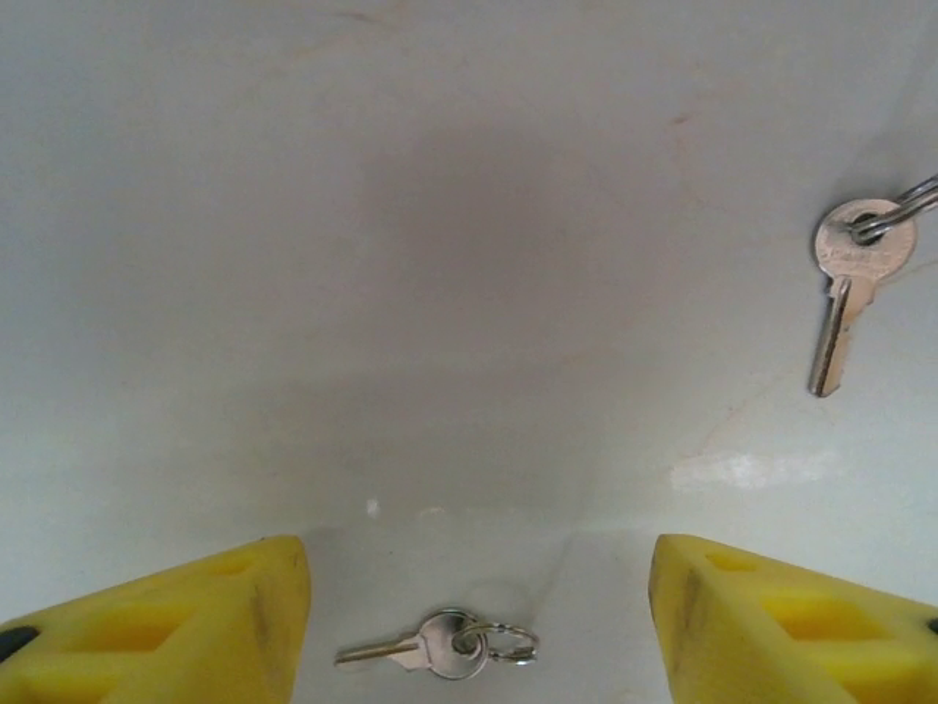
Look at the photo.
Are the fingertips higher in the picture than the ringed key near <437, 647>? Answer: yes
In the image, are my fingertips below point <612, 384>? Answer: yes
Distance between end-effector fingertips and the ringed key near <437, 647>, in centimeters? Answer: about 3.2 centimeters
